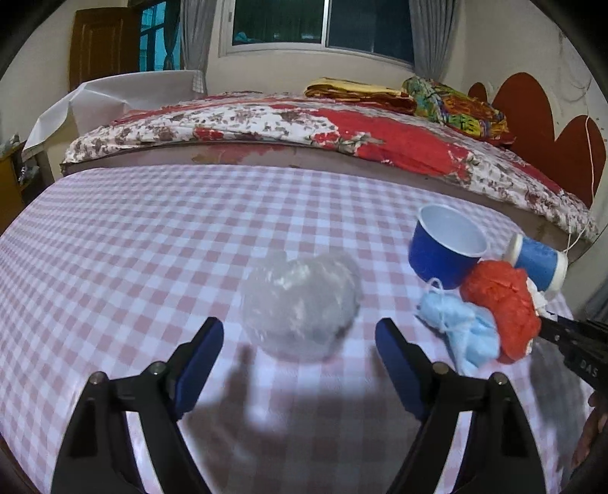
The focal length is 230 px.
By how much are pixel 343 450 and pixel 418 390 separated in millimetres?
77

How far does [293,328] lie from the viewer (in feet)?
0.41

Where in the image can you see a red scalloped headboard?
(539, 125)

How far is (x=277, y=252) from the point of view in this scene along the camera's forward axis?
0.22m

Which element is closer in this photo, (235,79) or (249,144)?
(249,144)

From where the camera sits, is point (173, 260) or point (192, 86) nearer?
point (173, 260)

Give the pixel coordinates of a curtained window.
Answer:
(323, 22)

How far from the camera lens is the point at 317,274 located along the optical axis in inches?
5.23

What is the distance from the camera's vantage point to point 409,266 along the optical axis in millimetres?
215

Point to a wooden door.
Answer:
(102, 49)

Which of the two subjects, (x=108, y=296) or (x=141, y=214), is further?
(x=141, y=214)

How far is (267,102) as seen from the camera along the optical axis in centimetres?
51.9

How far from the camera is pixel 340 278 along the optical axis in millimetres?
136

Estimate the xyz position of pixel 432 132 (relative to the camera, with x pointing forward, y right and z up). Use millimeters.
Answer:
(436, 331, 311)

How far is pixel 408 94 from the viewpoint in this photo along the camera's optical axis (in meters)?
0.74

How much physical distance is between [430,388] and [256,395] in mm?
103

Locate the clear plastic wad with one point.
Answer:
[300, 300]

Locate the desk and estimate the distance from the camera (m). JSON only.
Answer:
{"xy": [151, 227], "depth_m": 0.243}

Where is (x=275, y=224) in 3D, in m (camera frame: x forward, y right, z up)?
(0.257, -0.024, 0.038)

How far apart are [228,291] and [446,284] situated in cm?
19.8

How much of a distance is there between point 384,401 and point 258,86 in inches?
83.46

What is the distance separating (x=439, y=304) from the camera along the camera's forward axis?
149 mm
